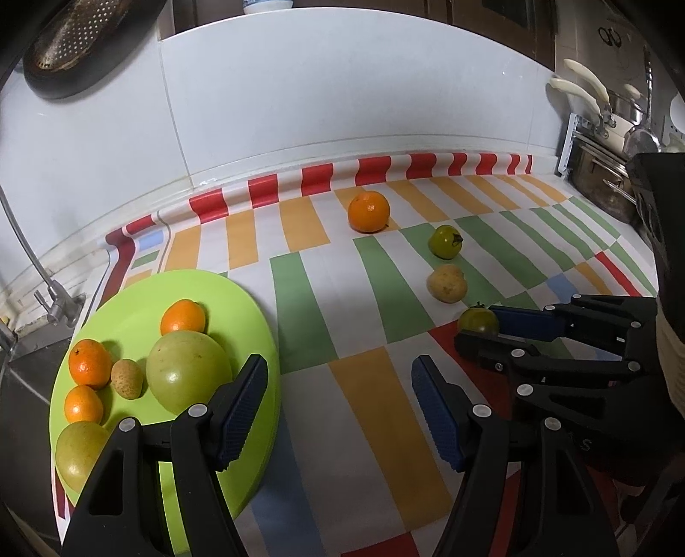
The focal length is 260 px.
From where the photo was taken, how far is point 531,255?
21.8 centimetres

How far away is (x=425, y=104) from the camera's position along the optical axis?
0.925ft

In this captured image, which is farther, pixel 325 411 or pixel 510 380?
pixel 325 411

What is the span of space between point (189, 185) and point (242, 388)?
0.288m

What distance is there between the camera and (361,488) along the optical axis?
0.104m

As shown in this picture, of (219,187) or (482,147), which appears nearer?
(219,187)

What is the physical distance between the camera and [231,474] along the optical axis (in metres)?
0.096

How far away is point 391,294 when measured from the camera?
192mm

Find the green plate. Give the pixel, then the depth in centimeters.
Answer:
[239,300], 17.1 centimeters

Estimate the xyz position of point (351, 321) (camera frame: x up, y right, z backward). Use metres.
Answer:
(-0.020, 0.008, -0.177)

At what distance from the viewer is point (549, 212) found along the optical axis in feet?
0.928

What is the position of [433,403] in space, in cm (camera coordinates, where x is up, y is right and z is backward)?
(-4.1, 3.5, -8.7)

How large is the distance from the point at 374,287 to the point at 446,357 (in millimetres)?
76

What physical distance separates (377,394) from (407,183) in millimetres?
285

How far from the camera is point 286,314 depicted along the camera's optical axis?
0.184 m

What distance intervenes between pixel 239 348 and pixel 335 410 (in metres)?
0.067

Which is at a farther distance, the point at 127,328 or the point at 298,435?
the point at 127,328

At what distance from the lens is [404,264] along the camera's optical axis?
0.704 feet
